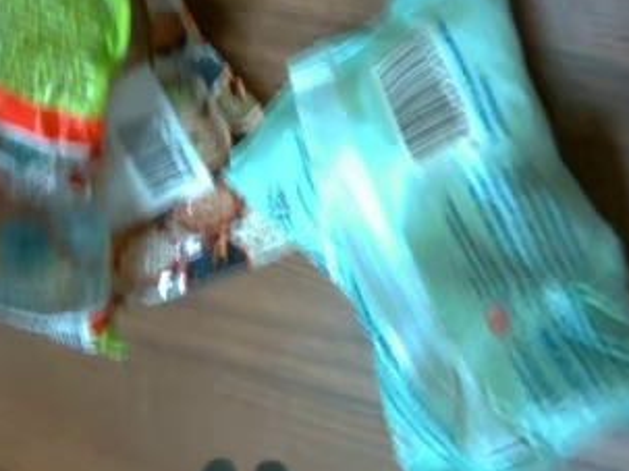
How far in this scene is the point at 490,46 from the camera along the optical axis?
0.466 feet

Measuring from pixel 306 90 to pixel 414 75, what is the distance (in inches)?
1.12

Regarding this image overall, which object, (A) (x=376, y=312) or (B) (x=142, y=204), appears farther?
(B) (x=142, y=204)

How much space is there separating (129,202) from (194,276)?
29mm

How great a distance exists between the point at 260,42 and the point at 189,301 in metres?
0.099

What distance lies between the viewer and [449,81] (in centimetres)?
14.2

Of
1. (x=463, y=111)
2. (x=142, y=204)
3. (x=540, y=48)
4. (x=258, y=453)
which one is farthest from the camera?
(x=258, y=453)

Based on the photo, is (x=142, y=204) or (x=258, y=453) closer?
(x=142, y=204)

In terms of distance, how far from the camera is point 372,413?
22.8cm

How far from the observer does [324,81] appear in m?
0.158

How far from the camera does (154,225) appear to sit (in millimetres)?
200

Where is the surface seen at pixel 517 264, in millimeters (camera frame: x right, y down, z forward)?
(42, 6, 148)

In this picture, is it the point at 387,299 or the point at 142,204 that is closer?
the point at 387,299

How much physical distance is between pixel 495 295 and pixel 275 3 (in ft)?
0.321

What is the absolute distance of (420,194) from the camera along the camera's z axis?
0.476 ft

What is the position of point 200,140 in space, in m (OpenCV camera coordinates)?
(-0.033, -0.027, 0.190)

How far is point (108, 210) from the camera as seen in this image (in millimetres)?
186

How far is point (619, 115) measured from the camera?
162 millimetres

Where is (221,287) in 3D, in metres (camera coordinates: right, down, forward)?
(-0.033, 0.018, 0.234)

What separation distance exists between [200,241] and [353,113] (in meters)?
0.071

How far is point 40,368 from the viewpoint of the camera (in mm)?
303

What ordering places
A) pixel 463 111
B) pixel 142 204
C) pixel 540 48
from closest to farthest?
pixel 463 111 → pixel 540 48 → pixel 142 204

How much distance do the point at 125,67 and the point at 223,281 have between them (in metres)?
0.084
